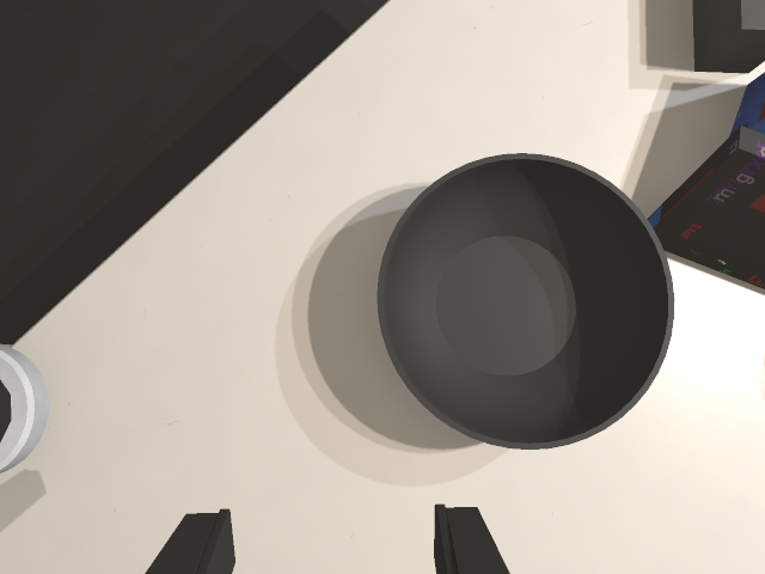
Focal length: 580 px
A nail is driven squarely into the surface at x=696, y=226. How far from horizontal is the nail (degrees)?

21

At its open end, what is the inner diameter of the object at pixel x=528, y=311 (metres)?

0.17

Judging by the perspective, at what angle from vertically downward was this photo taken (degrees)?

7

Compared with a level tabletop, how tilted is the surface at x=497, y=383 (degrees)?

33

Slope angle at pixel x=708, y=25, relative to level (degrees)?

90

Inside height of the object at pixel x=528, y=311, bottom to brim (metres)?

0.05

